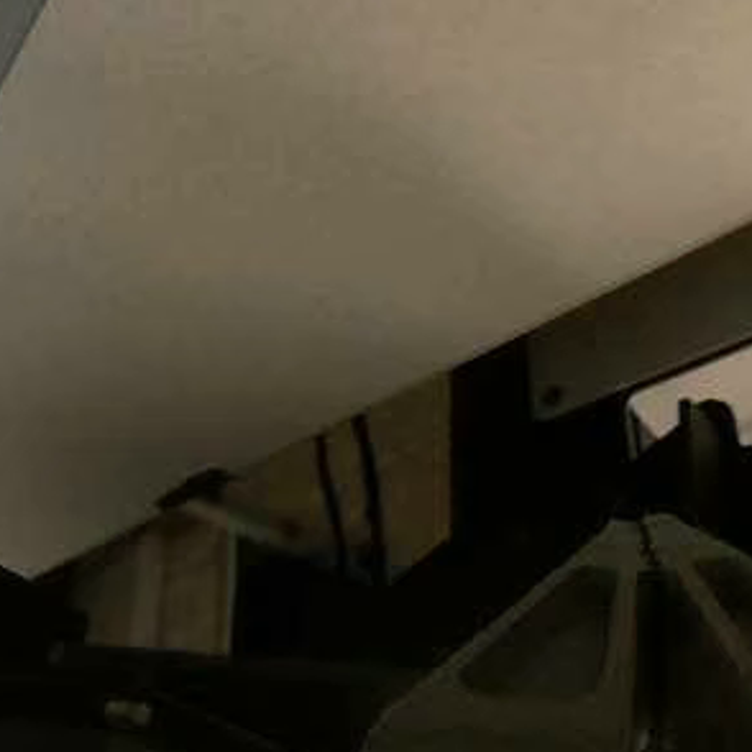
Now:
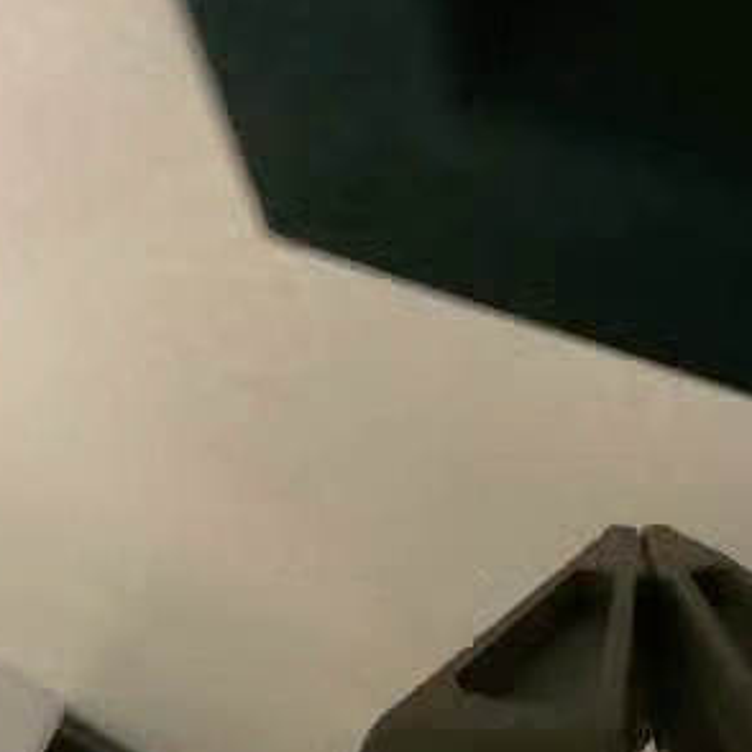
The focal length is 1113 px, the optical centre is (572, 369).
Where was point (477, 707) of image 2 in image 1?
on the gripper
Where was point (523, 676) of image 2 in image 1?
on the gripper
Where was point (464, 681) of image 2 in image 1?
on the gripper
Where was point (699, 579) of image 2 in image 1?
on the gripper
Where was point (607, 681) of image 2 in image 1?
on the gripper
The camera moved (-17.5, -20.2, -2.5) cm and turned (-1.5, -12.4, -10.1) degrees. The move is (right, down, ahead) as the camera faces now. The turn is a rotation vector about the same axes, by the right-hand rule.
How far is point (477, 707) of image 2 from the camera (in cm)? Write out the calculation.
Same point in image 1: it moves with the camera, so can't triangulate
Depth ≈ 8.6 cm
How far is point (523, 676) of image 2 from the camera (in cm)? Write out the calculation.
Same point in image 1: it moves with the camera, so can't triangulate
Depth ≈ 9.5 cm
